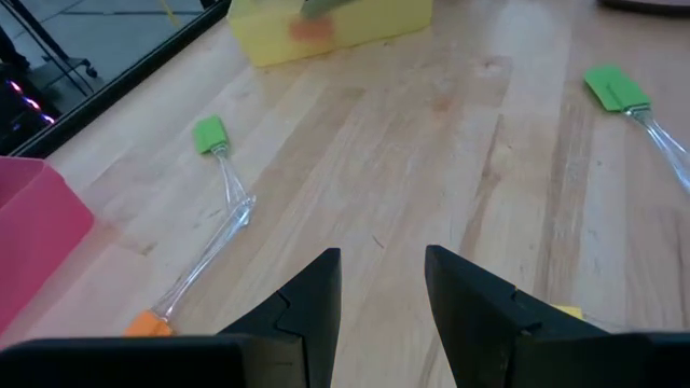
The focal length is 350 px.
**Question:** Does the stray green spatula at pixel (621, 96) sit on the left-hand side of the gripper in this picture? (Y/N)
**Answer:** N.

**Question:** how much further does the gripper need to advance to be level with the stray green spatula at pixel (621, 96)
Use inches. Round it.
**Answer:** 8

